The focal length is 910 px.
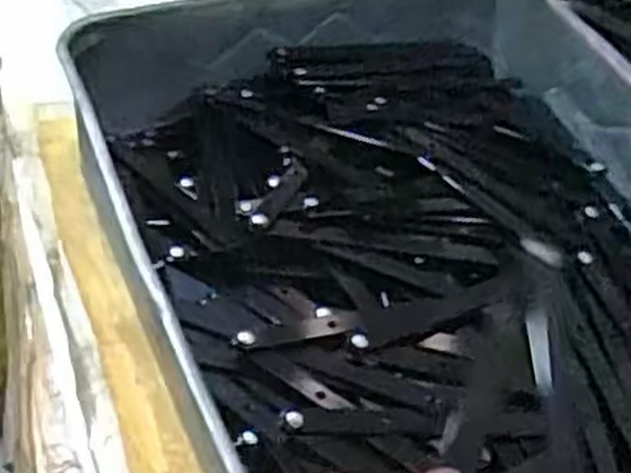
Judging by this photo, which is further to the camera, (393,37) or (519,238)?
(393,37)

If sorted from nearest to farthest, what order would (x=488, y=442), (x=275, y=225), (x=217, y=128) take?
1. (x=488, y=442)
2. (x=275, y=225)
3. (x=217, y=128)

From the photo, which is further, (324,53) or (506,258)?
(324,53)

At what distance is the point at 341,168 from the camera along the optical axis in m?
0.710

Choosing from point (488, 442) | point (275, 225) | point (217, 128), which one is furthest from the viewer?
point (217, 128)

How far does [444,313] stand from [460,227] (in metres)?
0.083

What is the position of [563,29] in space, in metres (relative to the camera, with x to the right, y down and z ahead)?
(0.200, -0.167, 0.784)

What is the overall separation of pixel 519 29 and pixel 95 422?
481 mm

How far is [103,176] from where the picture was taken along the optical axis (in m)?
0.576

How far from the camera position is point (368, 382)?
592 mm

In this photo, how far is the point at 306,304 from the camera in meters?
0.632

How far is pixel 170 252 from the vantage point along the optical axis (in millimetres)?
659

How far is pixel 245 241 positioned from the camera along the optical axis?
2.169ft

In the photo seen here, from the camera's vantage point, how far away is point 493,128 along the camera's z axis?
80.7 cm

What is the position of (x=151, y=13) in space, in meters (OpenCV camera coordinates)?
(-0.127, -0.170, 0.711)

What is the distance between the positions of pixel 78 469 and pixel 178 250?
0.567 feet

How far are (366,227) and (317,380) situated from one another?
134 millimetres

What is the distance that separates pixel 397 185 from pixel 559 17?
0.693 feet

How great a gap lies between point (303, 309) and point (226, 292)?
59mm

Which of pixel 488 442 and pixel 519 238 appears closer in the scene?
pixel 488 442

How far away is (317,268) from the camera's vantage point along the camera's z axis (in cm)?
65.2

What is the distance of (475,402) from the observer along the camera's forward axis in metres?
0.600

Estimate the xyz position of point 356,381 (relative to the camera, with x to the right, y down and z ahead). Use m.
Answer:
(0.026, 0.095, 0.593)
